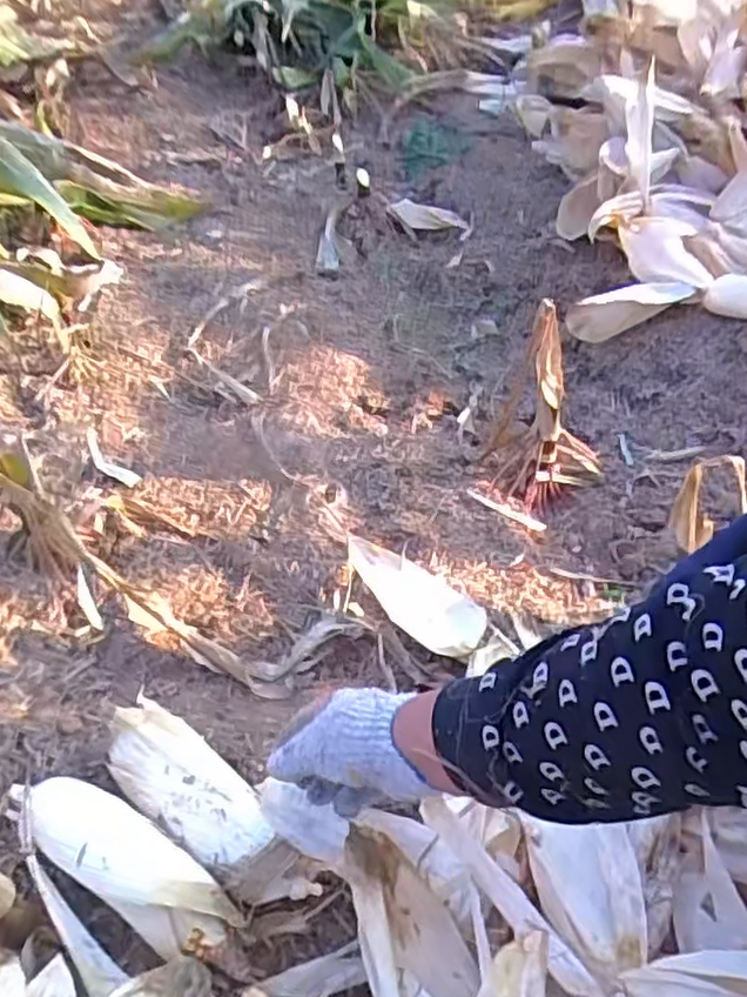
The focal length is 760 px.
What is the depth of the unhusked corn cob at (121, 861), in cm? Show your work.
Endpoints: (31, 786), (239, 964)
Real size: about 22.5 cm
Apparent size = sqrt((239 - 31)^2 + (964 - 786)^2) = 274 px
Depth = focal length * real size / apparent size = 760 * 22.5 / 274 = 62.4 cm
